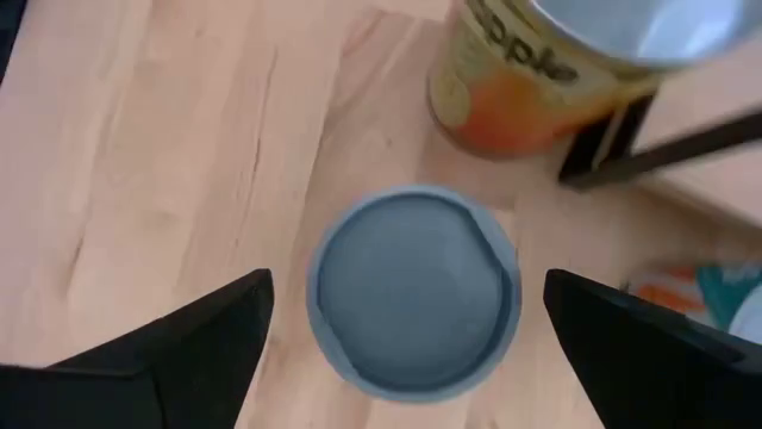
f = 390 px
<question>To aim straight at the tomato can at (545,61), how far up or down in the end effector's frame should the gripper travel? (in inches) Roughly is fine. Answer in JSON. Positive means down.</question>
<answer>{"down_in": -2}</answer>
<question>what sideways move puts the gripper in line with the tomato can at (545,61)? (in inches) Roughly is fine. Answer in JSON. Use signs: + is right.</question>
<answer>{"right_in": 1}</answer>
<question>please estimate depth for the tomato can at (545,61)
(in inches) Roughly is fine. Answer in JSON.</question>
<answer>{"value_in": 3}</answer>
